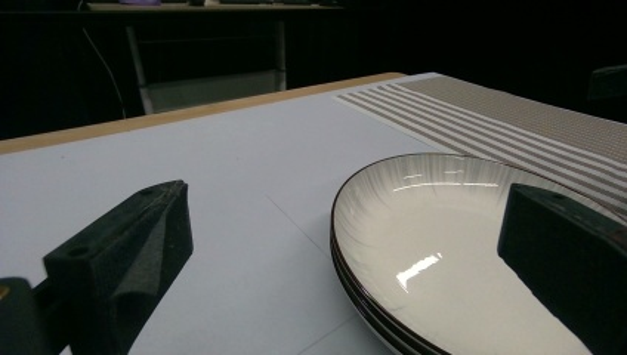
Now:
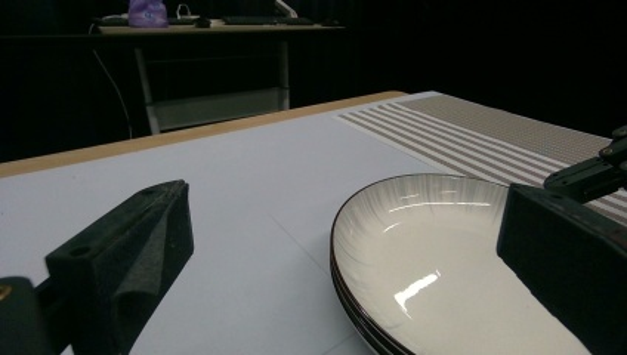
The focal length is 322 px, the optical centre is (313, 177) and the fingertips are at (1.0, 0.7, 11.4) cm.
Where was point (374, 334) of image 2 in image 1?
[377, 315]
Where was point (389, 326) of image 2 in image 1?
[392, 307]
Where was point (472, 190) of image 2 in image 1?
[476, 170]
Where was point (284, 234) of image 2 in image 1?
[282, 215]
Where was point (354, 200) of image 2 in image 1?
[354, 180]
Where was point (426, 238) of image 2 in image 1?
[429, 219]
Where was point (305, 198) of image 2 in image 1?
[303, 179]
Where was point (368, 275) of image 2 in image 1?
[370, 257]
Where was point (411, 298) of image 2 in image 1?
[414, 279]
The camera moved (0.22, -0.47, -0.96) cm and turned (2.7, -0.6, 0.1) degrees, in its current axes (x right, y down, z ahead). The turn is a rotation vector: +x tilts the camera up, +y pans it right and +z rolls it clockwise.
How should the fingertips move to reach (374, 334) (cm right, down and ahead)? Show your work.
Match in image 1: (377, 315)
Lens distortion: small
With the camera's turn undone = (377, 315) rotated by (-2.7, 0.6, -0.1) degrees = (382, 334)
Shift in x = 382 − 374 = 8 px, too small to triangulate
Depth ≈ 15.6 cm
Right of the camera = (x − centre x) × depth ÷ focal length = (374 − 313) × 15.6 ÷ 322 = 3.0 cm
Down from the camera = (y − centre y) × depth ÷ focal length = (334 − 177) × 15.6 ÷ 322 = 7.6 cm
Offset = (right, down, depth) − fingertips = (3.0, 7.6, 15.6) − (1.0, 0.7, 11.4) = (2.0, 6.9, 4.2) cm
Would the fingertips close on that exact spot? no
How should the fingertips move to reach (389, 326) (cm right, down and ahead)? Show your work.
Match in image 1: (392, 307)
Lens distortion: small
With the camera's turn undone = (392, 307) rotated by (-2.7, 0.6, -0.1) degrees = (397, 325)
Shift in x = 397 − 389 = 8 px, too small to triangulate
Depth ≈ 18.8 cm
Right of the camera = (x − centre x) × depth ÷ focal length = (389 − 313) × 18.8 ÷ 322 = 4.4 cm
Down from the camera = (y − centre y) × depth ÷ focal length = (326 − 177) × 18.8 ÷ 322 = 8.7 cm
Offset = (right, down, depth) − fingertips = (4.4, 8.7, 18.8) − (1.0, 0.7, 11.4) = (3.4, 8.0, 7.4) cm
Would the fingertips close on that exact spot? no
